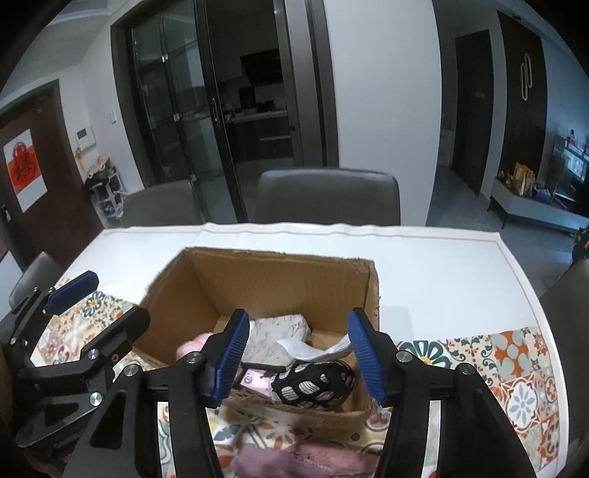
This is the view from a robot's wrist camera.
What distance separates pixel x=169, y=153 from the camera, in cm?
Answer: I'd estimate 144.7 centimetres.
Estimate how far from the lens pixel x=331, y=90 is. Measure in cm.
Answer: It's 93.5 centimetres away.
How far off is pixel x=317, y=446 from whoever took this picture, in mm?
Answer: Close to 180 millimetres.
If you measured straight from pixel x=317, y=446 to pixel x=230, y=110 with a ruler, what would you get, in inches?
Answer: Just about 152.3 inches.
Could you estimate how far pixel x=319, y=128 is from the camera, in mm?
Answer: Estimated at 1194 millimetres.
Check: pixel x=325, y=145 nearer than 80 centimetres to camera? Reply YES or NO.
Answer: NO
